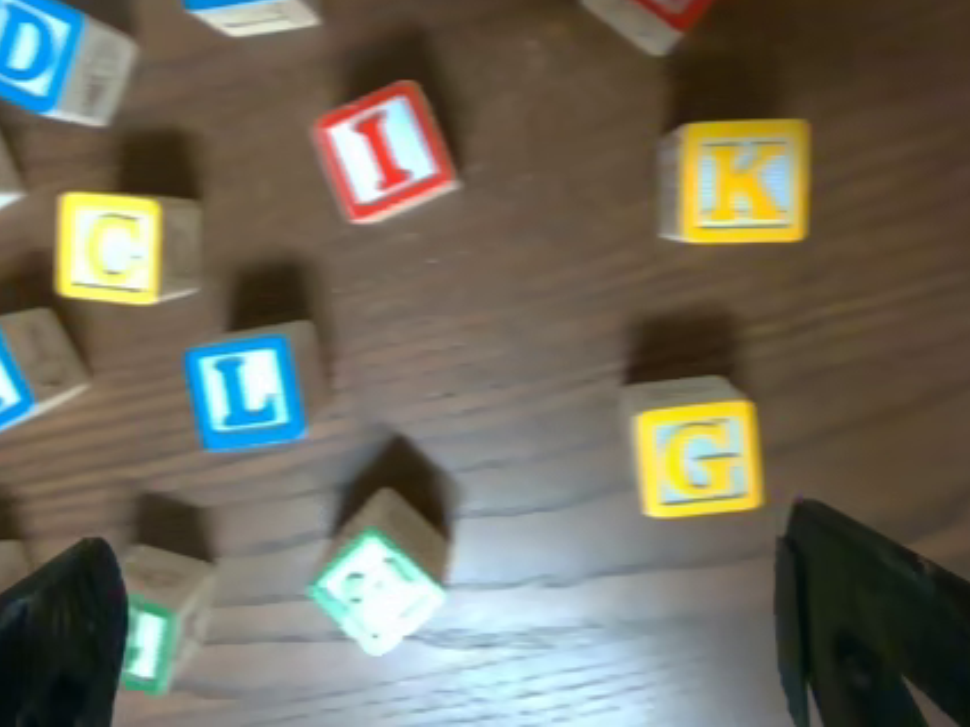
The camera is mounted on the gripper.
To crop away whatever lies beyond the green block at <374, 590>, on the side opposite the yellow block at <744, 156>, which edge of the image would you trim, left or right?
Left.
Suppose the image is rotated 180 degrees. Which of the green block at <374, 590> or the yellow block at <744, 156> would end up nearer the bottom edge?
The yellow block.
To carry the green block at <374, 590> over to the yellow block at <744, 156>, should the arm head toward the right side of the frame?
Yes.
